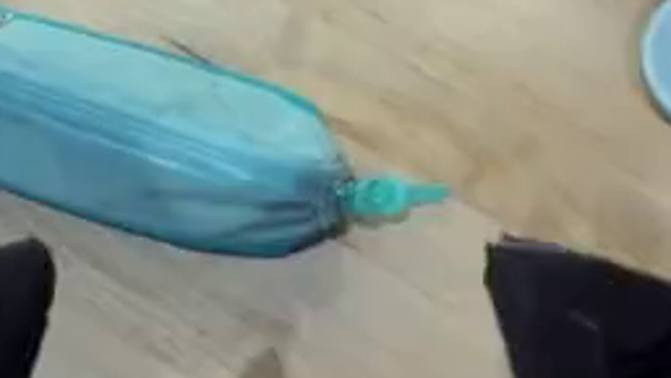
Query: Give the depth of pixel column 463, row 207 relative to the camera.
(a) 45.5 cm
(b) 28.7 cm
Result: a
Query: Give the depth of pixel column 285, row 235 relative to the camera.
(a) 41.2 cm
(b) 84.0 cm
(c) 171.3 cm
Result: a
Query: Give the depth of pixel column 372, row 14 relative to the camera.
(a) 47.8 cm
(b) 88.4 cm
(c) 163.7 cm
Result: a
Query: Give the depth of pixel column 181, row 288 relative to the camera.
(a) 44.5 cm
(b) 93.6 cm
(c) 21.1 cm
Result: a
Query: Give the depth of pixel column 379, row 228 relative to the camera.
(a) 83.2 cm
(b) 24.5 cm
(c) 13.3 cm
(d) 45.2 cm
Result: d
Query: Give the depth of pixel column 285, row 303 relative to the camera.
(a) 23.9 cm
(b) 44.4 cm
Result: b
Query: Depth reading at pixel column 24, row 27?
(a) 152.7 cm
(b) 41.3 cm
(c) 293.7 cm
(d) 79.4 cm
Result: b
